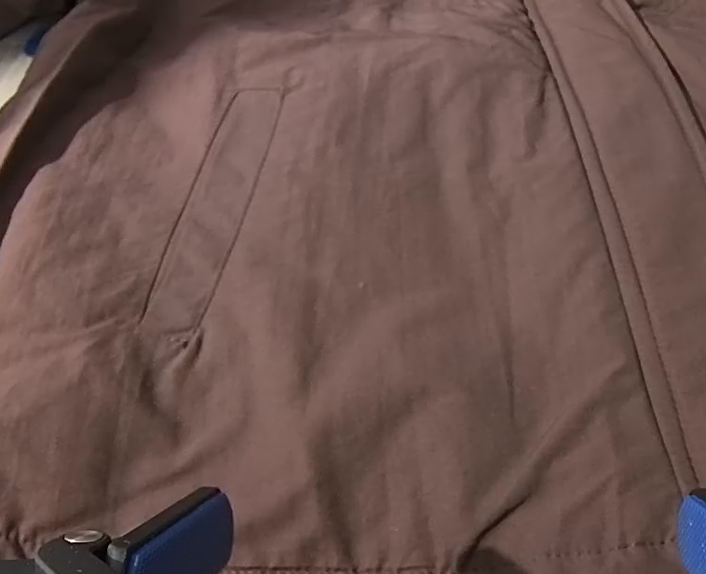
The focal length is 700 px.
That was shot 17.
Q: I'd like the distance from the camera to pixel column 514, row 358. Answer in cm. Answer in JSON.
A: {"result_cm": 22.0}
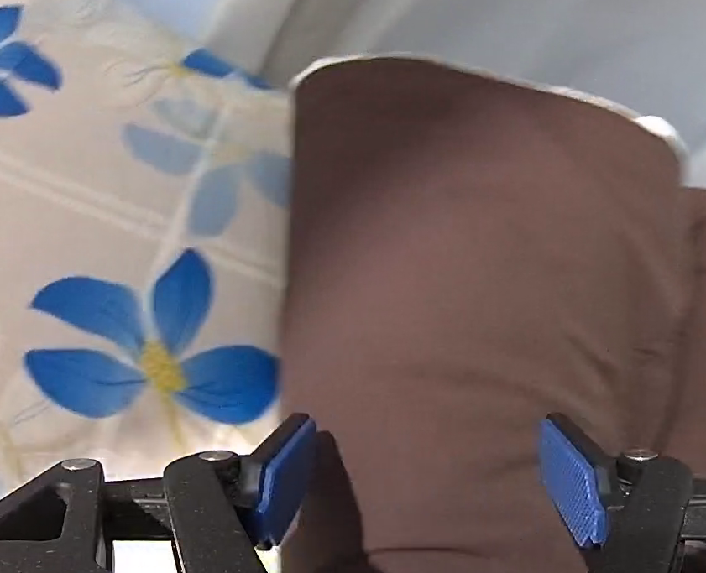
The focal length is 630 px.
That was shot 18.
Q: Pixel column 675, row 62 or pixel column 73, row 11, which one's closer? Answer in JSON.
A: {"result": "pixel column 73, row 11"}
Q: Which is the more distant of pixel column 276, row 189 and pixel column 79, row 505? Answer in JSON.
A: {"result": "pixel column 276, row 189"}
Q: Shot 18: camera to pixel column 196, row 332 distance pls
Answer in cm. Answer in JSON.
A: {"result_cm": 25.6}
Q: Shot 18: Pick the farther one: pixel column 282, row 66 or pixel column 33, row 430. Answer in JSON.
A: {"result": "pixel column 282, row 66"}
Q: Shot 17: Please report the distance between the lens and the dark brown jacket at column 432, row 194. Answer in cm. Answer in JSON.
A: {"result_cm": 26.4}
